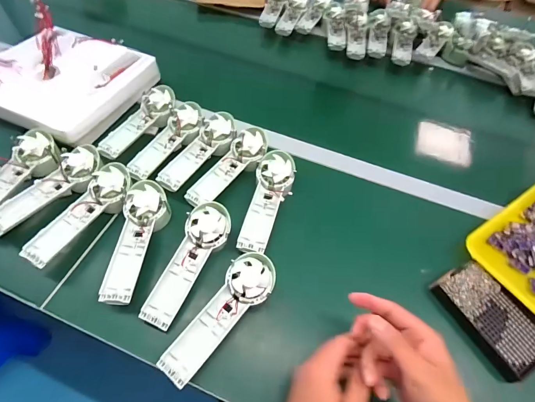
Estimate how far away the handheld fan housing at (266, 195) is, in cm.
47.5
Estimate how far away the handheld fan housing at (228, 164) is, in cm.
51.2
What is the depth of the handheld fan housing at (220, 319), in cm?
37.9
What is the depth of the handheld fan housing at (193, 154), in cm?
52.3
